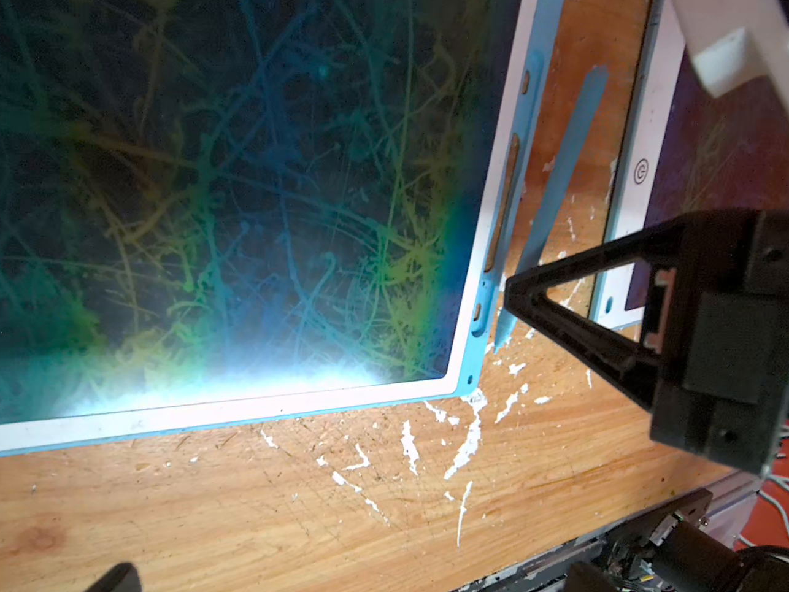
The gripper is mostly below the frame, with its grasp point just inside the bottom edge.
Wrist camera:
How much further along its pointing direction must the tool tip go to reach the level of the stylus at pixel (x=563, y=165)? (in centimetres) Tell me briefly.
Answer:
Approximately 16.6 cm.
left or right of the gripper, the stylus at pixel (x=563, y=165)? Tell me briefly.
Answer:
Pretty sure it's right.
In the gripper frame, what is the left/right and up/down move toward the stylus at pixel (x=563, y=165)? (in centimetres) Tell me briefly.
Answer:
Move 11.0 cm right and 7.2 cm up.
